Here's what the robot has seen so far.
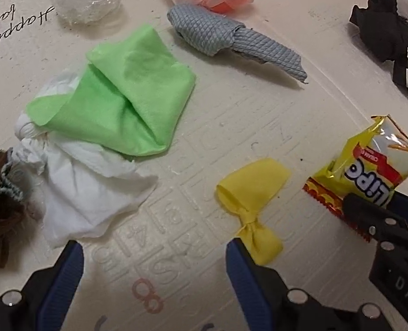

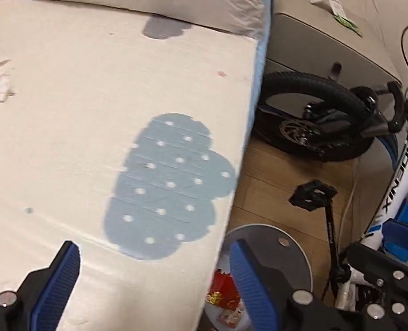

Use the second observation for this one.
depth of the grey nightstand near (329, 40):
0.610 m
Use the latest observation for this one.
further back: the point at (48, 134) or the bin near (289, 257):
The bin near (289, 257)
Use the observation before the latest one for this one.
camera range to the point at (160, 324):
0.130 m
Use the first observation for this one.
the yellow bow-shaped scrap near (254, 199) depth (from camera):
0.163 m
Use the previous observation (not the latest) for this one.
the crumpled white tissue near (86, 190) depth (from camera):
0.134 m
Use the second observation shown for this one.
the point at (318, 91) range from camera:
0.600 m
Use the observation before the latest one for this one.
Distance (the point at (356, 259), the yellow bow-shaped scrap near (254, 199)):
0.092 m
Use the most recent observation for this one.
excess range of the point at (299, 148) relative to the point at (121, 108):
0.577 m
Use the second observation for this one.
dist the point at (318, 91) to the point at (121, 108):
0.501 m
